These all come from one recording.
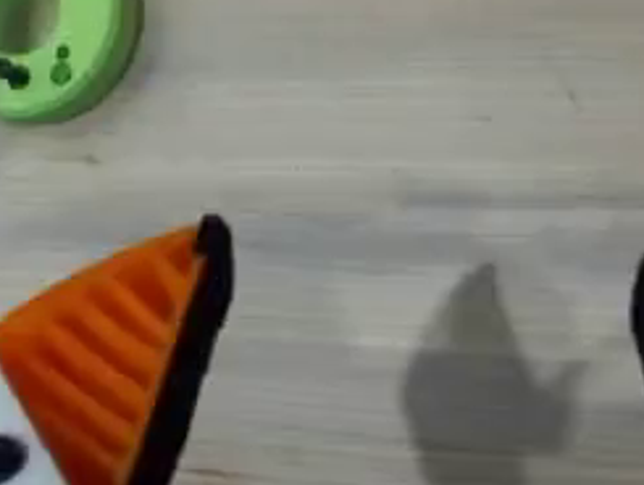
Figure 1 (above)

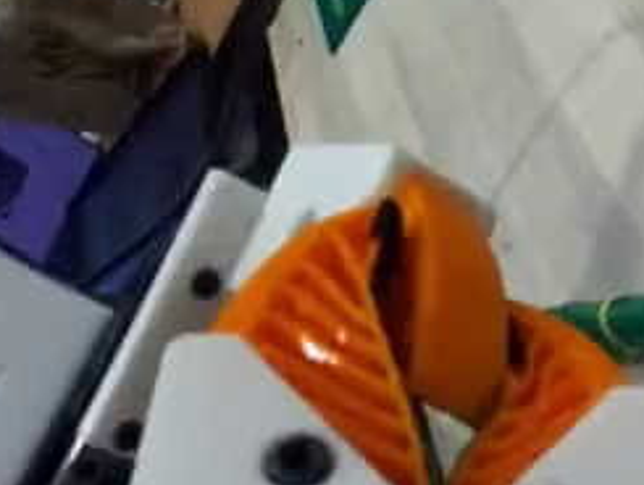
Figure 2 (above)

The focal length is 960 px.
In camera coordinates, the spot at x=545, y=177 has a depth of 43 centimetres.
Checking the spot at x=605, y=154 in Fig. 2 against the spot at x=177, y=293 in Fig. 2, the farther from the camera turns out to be the spot at x=605, y=154 in Fig. 2.
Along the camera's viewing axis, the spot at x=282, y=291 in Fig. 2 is 17 centimetres out.
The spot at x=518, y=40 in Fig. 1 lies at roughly 37 centimetres from the camera.
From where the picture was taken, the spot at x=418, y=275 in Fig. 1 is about 37 centimetres away.
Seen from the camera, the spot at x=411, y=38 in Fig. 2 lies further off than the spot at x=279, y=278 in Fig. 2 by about 42 centimetres.
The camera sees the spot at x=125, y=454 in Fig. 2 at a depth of 23 centimetres.
